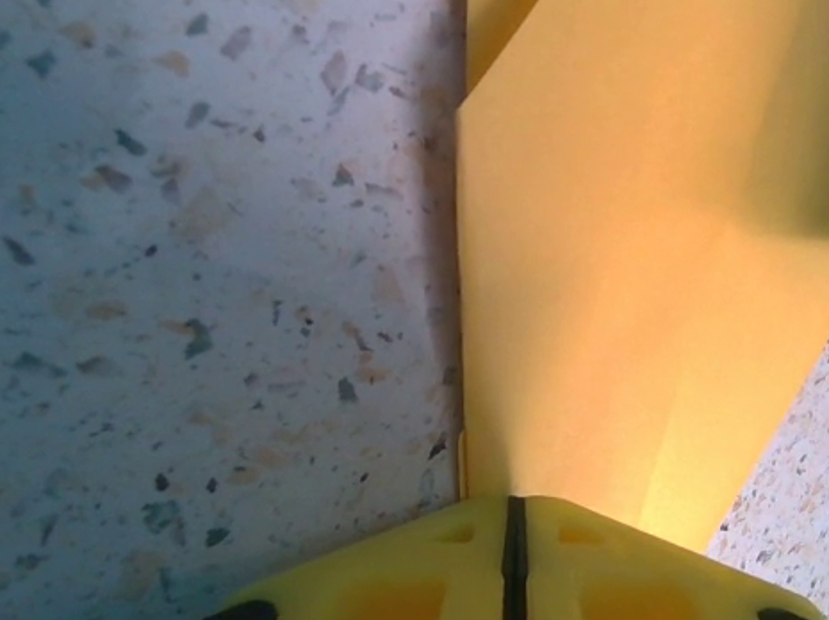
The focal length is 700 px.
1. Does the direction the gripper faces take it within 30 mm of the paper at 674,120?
No
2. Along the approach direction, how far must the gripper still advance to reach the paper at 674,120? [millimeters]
25 mm
